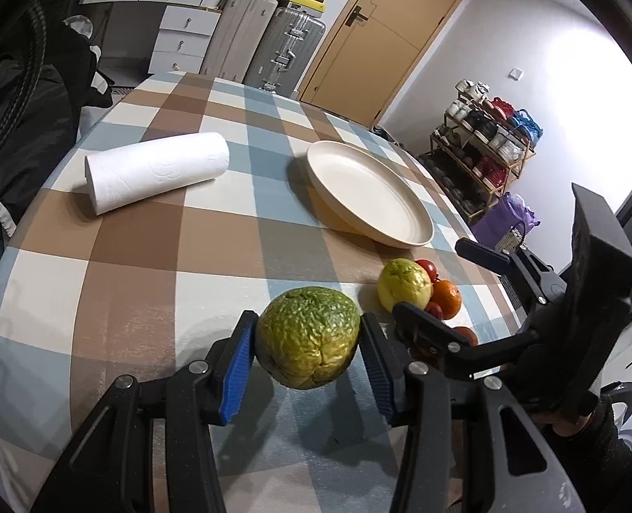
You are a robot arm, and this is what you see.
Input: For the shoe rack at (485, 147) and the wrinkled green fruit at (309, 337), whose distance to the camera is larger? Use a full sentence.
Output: Between the shoe rack at (485, 147) and the wrinkled green fruit at (309, 337), the object deeper in the scene is the shoe rack.
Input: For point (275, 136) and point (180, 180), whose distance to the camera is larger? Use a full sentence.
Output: Between point (275, 136) and point (180, 180), the object deeper in the scene is point (275, 136).
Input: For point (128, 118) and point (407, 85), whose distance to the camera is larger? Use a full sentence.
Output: Between point (128, 118) and point (407, 85), the object deeper in the scene is point (407, 85).
